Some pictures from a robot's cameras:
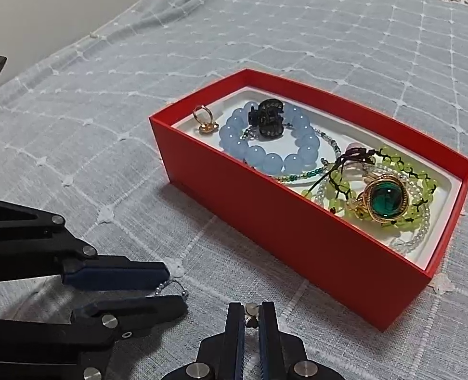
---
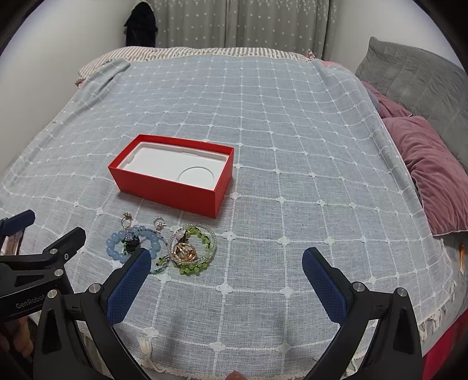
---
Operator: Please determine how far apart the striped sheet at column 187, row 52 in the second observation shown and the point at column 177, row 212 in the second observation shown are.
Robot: The distance is about 37.0 inches.
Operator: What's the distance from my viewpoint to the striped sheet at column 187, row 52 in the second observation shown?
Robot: Close to 28.2 inches.
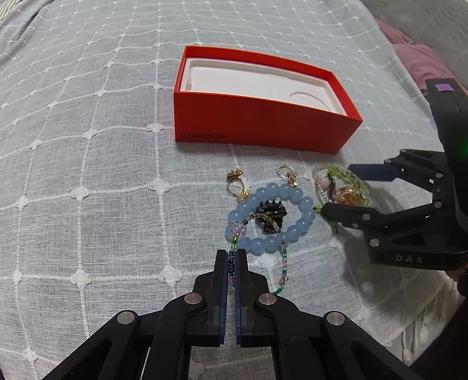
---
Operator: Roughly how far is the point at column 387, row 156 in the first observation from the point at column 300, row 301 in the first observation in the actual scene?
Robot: They're about 3.8 inches apart.
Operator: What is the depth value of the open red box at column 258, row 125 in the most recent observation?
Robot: 7.2 inches, roughly.
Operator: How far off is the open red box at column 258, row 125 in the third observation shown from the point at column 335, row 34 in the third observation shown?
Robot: Close to 24.3 inches.
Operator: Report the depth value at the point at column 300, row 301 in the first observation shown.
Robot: Depth: 5.6 inches.
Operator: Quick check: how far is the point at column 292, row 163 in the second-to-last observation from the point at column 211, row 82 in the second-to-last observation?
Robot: approx 21.8 inches
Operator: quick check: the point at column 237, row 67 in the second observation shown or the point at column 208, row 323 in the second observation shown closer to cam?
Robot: The point at column 208, row 323 in the second observation shown, it seems.
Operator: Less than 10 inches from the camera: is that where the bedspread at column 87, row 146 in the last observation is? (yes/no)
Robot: yes
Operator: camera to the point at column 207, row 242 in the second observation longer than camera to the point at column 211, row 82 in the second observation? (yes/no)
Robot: no
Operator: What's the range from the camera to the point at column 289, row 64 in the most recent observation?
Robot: Roughly 8.2 inches from the viewpoint.
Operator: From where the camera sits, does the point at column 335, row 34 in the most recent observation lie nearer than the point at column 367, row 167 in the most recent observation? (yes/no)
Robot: no
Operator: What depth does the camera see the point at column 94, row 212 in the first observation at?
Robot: Estimated at 7.9 inches.
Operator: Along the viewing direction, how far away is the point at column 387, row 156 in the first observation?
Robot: Approximately 6.1 inches.
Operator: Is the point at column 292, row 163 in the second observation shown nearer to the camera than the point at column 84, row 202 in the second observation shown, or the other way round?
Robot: The point at column 84, row 202 in the second observation shown is nearer the lens.
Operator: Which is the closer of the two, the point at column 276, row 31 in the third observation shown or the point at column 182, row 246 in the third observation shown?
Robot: The point at column 182, row 246 in the third observation shown.
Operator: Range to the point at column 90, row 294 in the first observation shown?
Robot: I'd say 6.0 inches.
